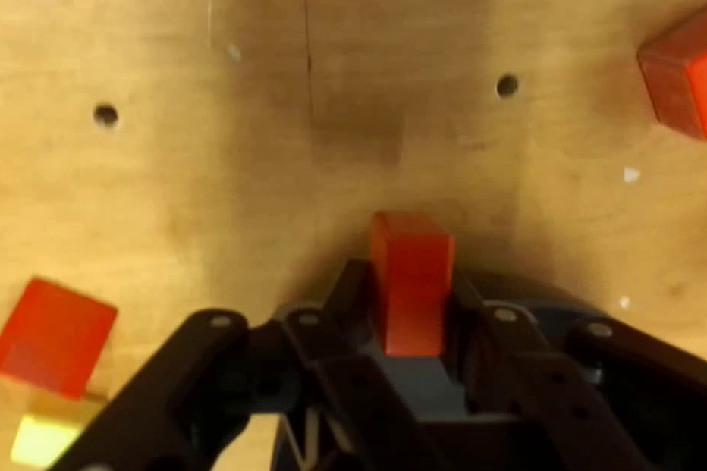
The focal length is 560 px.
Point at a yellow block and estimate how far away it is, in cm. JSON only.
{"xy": [58, 417], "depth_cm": 25.7}
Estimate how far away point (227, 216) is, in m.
0.241
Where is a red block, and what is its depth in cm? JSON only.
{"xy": [51, 341], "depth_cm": 23.4}
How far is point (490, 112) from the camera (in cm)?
22.9
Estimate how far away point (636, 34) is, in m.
0.219
